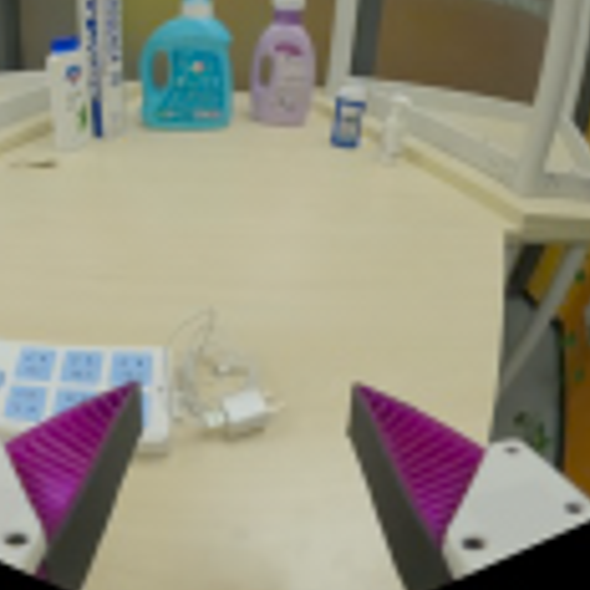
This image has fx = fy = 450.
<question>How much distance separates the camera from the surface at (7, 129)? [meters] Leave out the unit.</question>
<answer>0.689</answer>
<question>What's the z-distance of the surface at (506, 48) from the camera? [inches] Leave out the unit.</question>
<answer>43.4</answer>
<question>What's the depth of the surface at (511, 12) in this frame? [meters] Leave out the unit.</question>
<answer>1.023</answer>
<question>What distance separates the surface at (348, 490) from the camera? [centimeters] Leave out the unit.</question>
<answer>32.4</answer>
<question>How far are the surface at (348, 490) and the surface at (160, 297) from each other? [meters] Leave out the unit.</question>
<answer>0.274</answer>
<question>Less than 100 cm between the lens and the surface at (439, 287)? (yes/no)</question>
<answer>Yes</answer>
